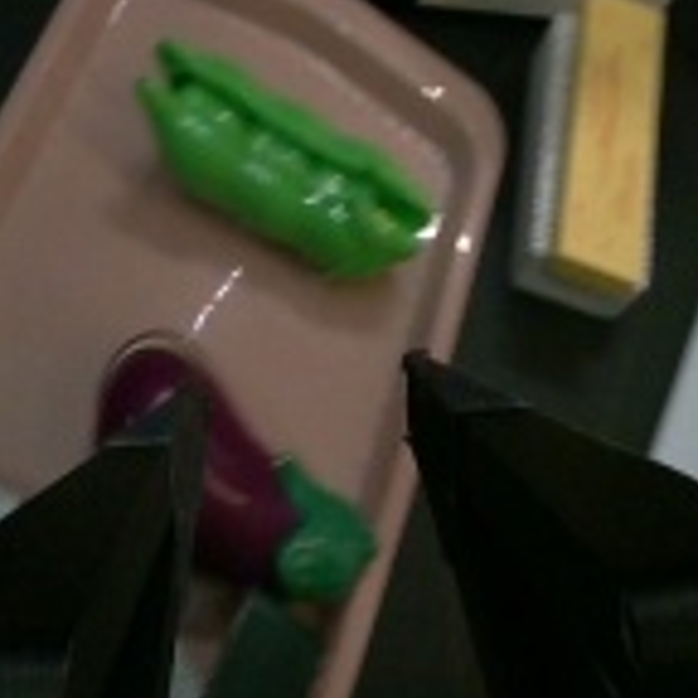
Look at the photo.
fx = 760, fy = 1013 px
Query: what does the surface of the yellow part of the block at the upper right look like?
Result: it has faint orange-brown streaks or blotches on it.
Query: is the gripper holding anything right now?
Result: it doesn't look like it, the jaws are open with nothing gripped between them.
Query: If I'm looking through this camera, how far away is the pink tray located at 12,288?
Result: about 32.0 centimeters
Query: Report the point-to-point distance between the pink tray located at 12,288 and the green pea pod located at 278,157.
Result: about 12.4 centimeters
Query: What's the z-distance of the green pea pod located at 278,157 from the camera?
Result: about 31.2 centimeters
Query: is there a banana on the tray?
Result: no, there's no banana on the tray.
